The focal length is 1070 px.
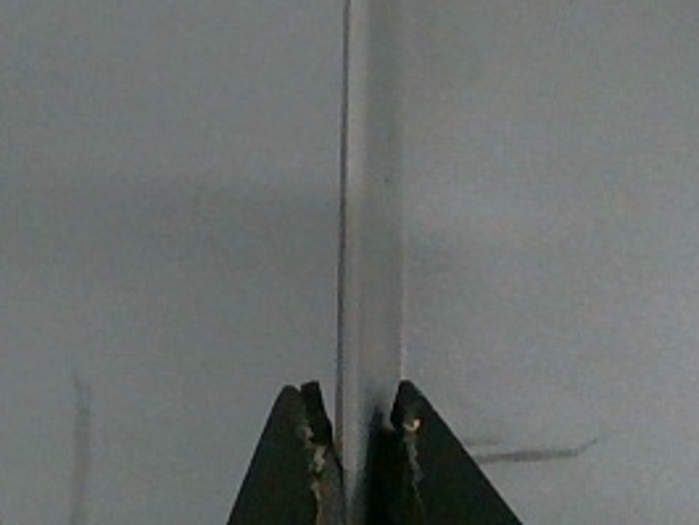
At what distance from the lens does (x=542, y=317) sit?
111 mm

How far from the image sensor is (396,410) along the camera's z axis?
92 mm

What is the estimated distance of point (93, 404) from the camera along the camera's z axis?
921 mm

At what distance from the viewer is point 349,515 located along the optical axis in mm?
93

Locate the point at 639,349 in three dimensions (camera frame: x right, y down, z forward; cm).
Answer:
(2.9, 0.9, 11.4)

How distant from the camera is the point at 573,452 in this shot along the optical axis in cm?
10.8

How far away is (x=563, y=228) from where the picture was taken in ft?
0.374

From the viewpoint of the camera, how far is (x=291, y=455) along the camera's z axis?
0.087 meters

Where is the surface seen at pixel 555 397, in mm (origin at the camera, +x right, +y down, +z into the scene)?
(20, 13, 109)

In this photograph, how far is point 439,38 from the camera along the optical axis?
0.396ft

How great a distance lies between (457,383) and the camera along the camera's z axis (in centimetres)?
10.9

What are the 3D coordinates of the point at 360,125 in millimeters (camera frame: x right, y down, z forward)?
(1, -15, 114)
